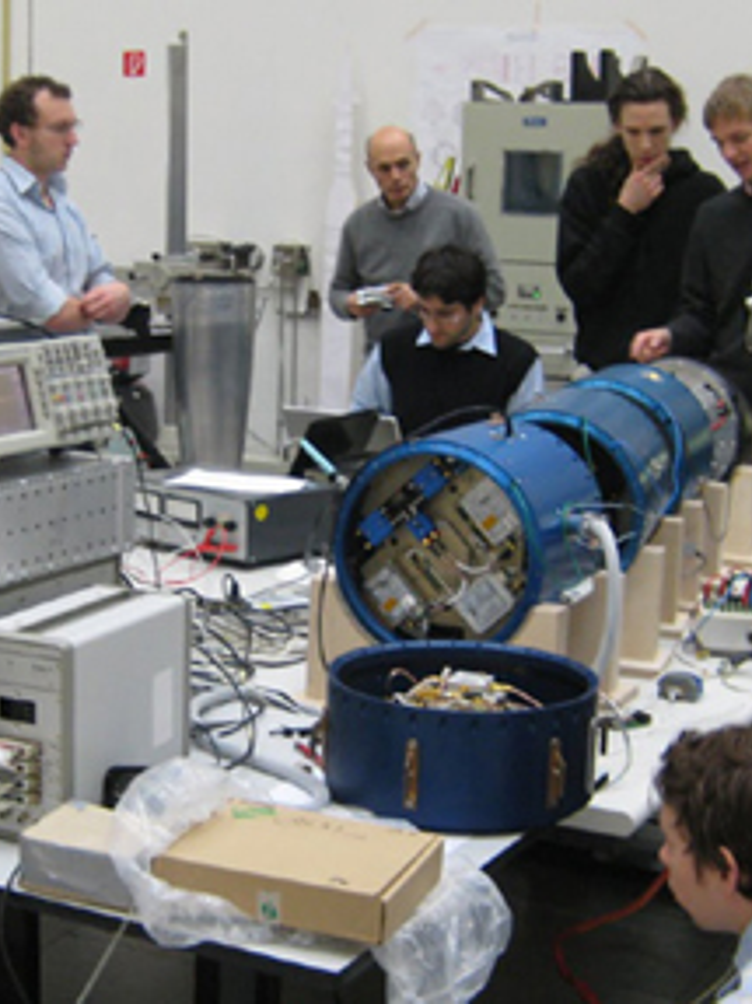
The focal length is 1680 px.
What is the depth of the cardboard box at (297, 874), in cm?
175.5
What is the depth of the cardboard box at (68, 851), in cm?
182.7
